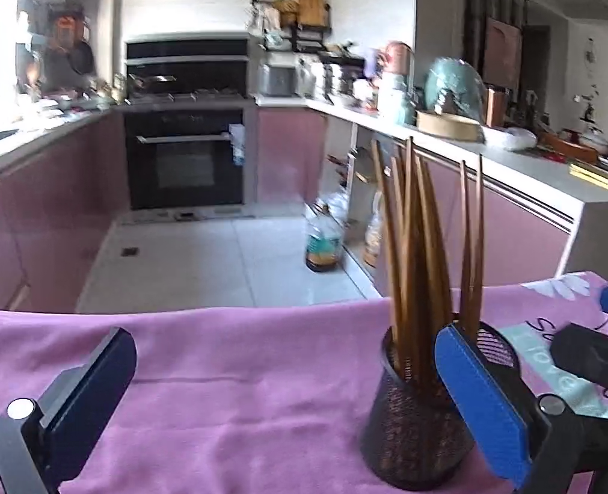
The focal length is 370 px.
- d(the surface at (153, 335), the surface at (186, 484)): 0.16 metres
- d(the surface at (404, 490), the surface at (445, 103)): 1.34 metres
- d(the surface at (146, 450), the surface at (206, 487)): 0.05 metres
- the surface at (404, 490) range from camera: 0.22 metres
